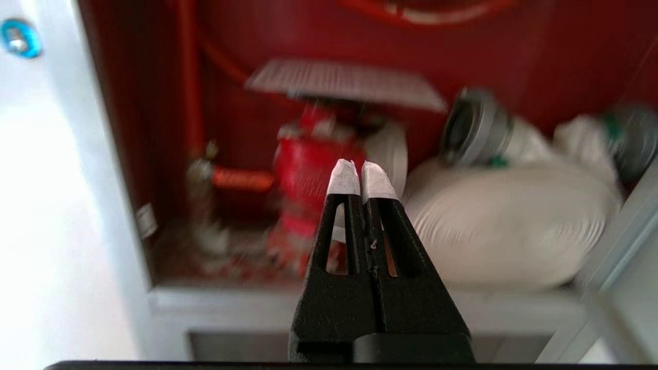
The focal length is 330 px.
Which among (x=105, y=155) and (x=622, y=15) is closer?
(x=105, y=155)

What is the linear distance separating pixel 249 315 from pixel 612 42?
1.972 feet

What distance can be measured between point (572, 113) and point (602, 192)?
0.133 m

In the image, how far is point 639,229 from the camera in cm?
40.5

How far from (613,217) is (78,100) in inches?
24.30

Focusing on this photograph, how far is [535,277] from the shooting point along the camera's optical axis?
48.4 cm

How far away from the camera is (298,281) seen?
0.463 metres

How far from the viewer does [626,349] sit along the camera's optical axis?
0.386m

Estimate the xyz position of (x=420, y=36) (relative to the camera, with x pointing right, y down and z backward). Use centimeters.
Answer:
(11.7, -18.6, -43.0)

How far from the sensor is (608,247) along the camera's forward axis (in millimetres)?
438

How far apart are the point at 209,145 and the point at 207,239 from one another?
0.139 metres

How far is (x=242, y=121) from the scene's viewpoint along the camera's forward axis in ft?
1.590

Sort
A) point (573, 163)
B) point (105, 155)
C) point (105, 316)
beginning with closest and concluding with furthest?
point (105, 155)
point (573, 163)
point (105, 316)

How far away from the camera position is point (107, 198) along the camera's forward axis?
13.76 inches

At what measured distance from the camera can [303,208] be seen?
1.408 feet

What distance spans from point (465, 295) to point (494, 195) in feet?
0.485

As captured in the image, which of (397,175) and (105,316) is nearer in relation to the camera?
(397,175)

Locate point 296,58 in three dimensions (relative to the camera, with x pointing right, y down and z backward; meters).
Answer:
(-0.042, -0.161, -0.441)

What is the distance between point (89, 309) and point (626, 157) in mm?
1030

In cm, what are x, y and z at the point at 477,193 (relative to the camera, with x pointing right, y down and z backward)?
(18.9, 1.5, -42.6)

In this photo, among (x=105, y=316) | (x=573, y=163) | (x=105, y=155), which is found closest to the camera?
(x=105, y=155)

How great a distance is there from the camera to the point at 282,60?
1.392 ft

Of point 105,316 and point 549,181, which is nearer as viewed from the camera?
point 549,181
